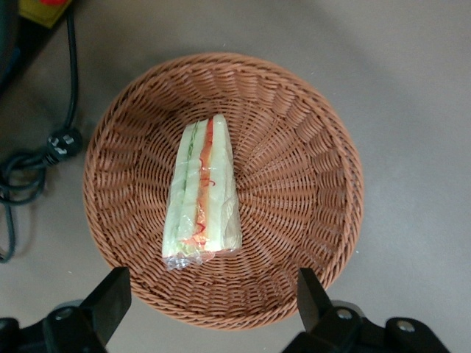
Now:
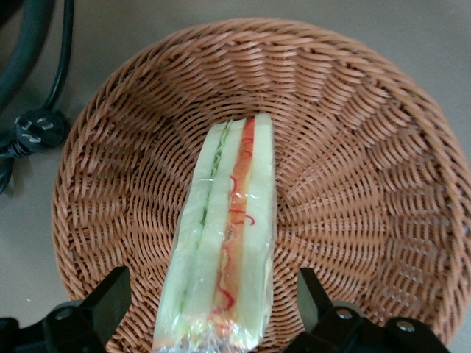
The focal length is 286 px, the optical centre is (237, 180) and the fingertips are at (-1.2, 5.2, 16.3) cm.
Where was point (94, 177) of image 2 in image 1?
[109, 172]
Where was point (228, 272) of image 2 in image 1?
[200, 213]
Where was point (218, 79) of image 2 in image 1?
[185, 94]
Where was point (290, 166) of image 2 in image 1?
[243, 148]
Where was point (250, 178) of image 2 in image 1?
[211, 157]
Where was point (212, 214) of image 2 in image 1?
[189, 182]
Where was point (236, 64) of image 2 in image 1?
[196, 83]
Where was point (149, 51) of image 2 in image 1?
[136, 82]
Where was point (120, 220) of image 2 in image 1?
[130, 201]
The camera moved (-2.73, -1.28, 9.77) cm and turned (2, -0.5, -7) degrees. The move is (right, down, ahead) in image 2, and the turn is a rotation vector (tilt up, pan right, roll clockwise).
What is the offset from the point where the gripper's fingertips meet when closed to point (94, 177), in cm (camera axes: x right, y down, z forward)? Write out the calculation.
Same point in image 1: (109, 172)
Lens distortion: small
Corrected for the turn = (109, 172) rotated by (-2, 0.5, 7) degrees = (113, 167)
Shift in x = 113 - 94 = 19 px
Pixels from centre = 113 - 237 = -124 px
Depth = (focal length * move right - pixels from centre * move ahead) / shift = (286 * (-2.73) - (-124) * 9.77) / 19 = (-780.78 - (-1211.48)) / 19 = 430.7 / 19 = 22.7 cm
Right of the camera = (x - centre x) * depth / focal length = (94 - 237) * 22.7 / 286 = -11.3 cm
Down from the camera = (y - centre y) * depth / focal length = (177 - 180) * 22.7 / 286 = -0.2 cm
From the fingertips = (right, down, depth) - fingertips = (-11.3, -0.2, 22.7) - (-1.2, 5.2, 16.3) = (-10.1, -5.4, 6.4) cm
Would the fingertips close on that exact spot? no
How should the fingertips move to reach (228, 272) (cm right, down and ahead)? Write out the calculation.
Same point in image 1: (200, 213)
Lens distortion: small
Corrected for the turn = (200, 213) rotated by (-2, 0.5, 7) degrees = (198, 218)
Shift in y = 218 - 272 = -54 px
Pixels from centre = 218 - 180 = 38 px
Depth = (focal length * move down - pixels from centre * move ahead) / shift = (286 * (-1.28) - 38 * 9.77) / (-54) = (-366.08 - 371.26) / (-54) = -737.34 / (-54) = 13.7 cm
Right of the camera = (x - centre x) * depth / focal length = (228 - 237) * 13.7 / 286 = -0.4 cm
Down from the camera = (y - centre y) * depth / focal length = (272 - 180) * 13.7 / 286 = 4.4 cm
From the fingertips = (right, down, depth) - fingertips = (-0.4, 4.4, 13.7) - (-1.2, 5.2, 16.3) = (0.8, -0.8, -2.6) cm
Would the fingertips close on that exact spot? maybe
